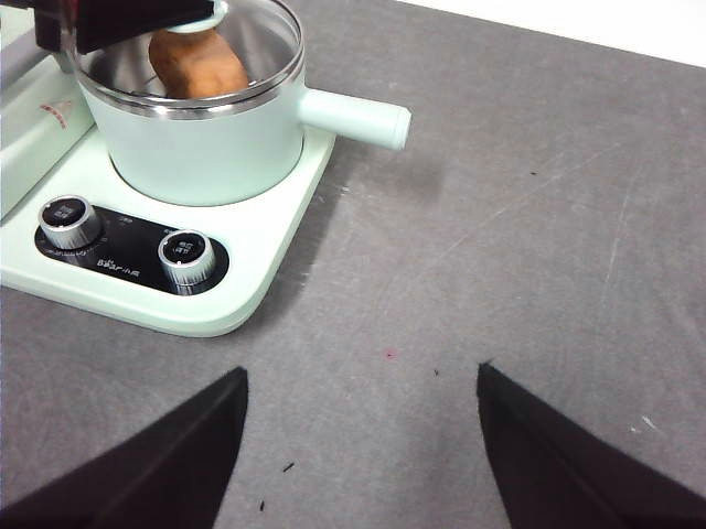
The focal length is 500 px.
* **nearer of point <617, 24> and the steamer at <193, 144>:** The steamer at <193, 144>
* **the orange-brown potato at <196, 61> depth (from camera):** 34.4 centimetres
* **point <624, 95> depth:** 60.8 centimetres
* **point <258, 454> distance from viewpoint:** 32.6 centimetres
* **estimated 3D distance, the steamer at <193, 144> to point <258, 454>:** 20.7 centimetres
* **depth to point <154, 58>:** 36.2 centimetres
